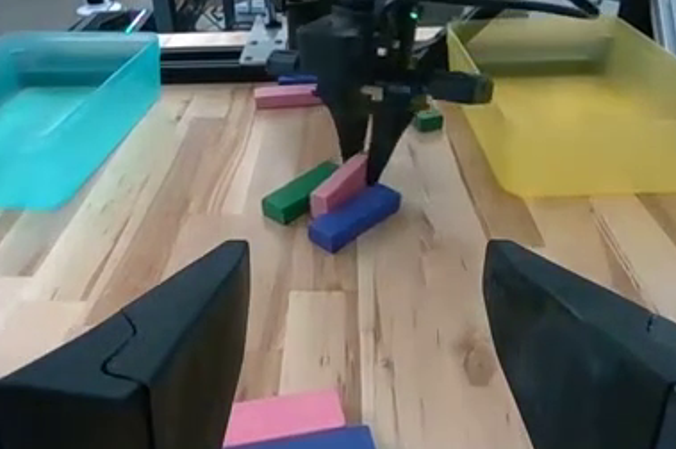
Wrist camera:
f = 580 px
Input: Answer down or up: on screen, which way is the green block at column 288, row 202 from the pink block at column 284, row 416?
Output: up
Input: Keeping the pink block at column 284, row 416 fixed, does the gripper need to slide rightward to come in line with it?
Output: no
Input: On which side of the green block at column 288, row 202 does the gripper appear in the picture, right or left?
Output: right
